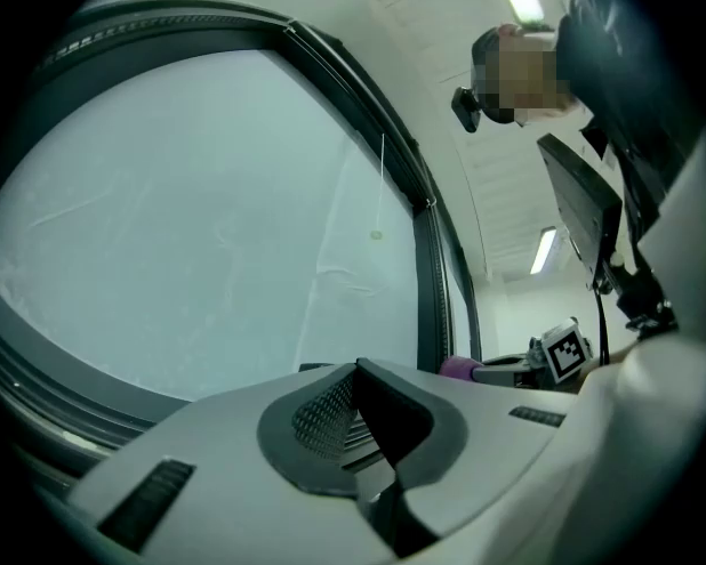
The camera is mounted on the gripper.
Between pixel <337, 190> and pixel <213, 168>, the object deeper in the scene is pixel <337, 190>.
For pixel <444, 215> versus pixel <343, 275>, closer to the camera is pixel <343, 275>.
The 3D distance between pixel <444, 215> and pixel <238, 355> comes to 200.8 cm.
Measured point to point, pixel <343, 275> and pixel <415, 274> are 35.4 cm apart.
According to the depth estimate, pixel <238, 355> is 14.5 cm from the camera.
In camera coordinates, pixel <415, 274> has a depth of 55.9 cm.
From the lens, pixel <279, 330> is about 18.5 cm away.
